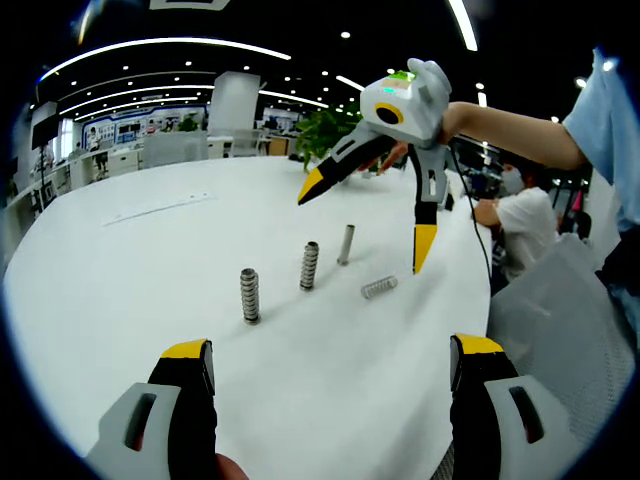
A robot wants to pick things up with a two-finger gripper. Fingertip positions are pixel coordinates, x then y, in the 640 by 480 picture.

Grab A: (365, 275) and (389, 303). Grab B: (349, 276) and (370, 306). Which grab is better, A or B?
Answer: A

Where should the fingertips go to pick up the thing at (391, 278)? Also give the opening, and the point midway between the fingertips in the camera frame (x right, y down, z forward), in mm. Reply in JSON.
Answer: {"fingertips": [[370, 280], [387, 296]], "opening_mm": 35, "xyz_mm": [64, 57, 263]}

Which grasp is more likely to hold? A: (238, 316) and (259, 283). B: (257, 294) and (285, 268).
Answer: A

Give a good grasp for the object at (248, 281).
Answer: [[230, 300], [270, 298]]

